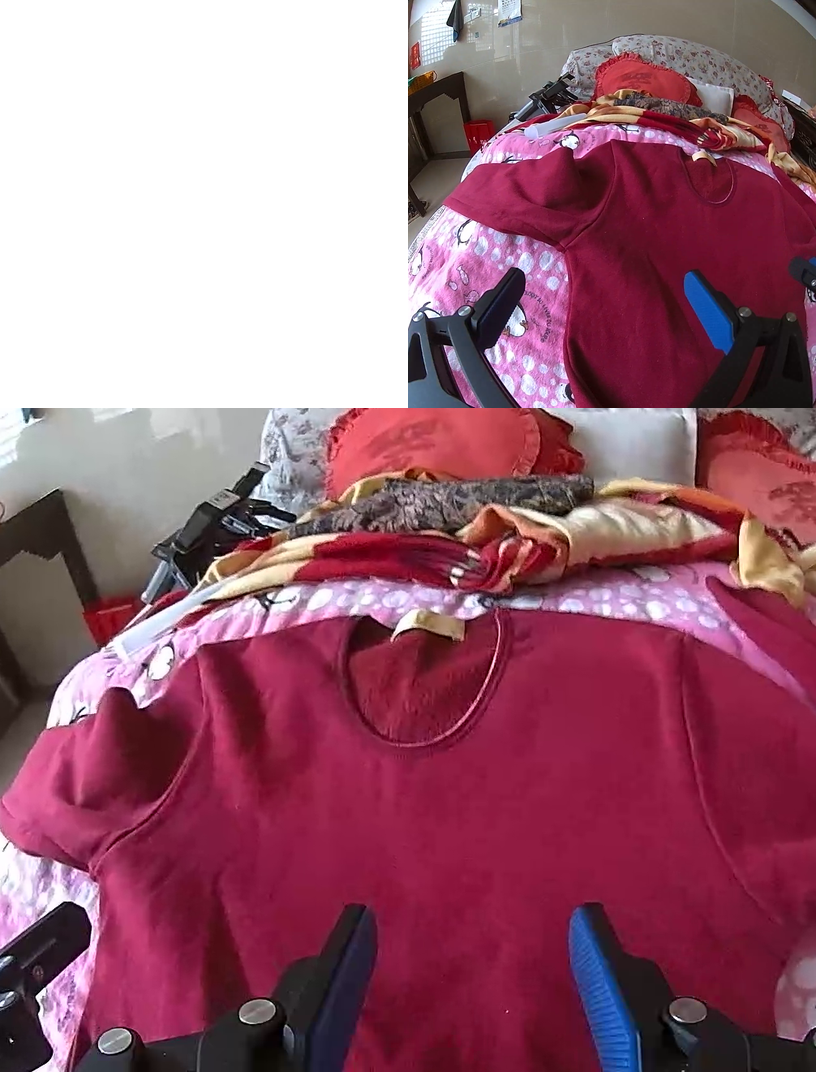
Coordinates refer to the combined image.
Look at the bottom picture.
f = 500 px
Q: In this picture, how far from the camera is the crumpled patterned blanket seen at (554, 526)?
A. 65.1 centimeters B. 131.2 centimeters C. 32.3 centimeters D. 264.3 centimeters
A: C.
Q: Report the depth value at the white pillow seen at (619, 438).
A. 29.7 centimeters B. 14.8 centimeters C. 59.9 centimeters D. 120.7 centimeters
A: C.
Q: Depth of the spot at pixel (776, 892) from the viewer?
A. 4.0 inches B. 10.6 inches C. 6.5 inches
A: C.
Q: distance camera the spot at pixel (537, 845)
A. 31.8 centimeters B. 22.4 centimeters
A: B.
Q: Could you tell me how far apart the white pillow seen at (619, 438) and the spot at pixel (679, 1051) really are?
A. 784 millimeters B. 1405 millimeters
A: A.
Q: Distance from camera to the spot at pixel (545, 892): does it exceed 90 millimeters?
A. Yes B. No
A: A.
